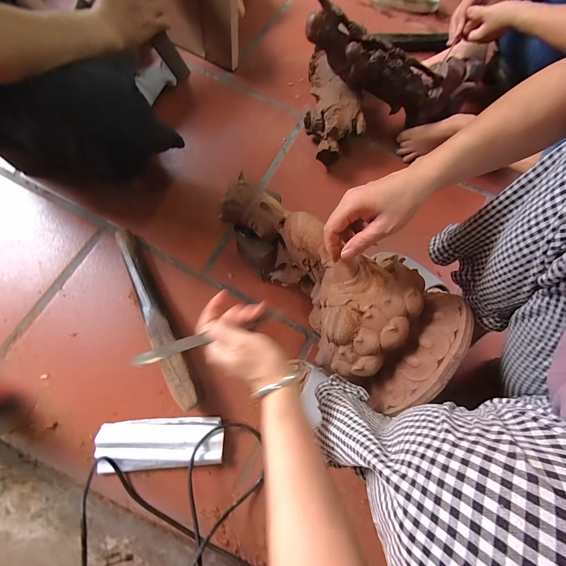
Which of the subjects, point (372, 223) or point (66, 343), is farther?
point (66, 343)

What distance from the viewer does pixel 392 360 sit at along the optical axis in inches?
14.55

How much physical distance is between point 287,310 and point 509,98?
1.451 ft

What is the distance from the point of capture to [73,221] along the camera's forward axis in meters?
0.610

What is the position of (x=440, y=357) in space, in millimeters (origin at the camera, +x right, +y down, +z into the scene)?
(194, 91, 334)

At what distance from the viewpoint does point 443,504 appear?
0.414ft

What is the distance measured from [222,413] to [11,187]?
71.3 cm

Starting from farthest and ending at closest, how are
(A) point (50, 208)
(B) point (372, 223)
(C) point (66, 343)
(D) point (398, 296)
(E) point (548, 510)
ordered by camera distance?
(A) point (50, 208), (C) point (66, 343), (D) point (398, 296), (B) point (372, 223), (E) point (548, 510)

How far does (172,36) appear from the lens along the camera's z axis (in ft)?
2.434

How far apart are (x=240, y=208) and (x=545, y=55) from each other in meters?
0.767

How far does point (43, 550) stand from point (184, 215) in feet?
2.011

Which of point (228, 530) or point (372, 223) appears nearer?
point (372, 223)

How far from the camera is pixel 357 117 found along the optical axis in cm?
64.6

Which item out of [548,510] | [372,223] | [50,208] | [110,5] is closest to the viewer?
[548,510]

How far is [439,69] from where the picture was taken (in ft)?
2.206

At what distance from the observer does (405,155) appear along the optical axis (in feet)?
2.300

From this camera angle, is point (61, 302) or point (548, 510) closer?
point (548, 510)

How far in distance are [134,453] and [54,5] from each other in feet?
4.137

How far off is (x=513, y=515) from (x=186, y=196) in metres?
0.719

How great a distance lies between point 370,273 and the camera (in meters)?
0.374

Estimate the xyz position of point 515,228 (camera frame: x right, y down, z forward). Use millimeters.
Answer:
(246, -58, 286)

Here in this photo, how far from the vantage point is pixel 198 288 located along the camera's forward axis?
576 millimetres

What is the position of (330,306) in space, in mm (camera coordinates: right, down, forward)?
(64, 31, 366)
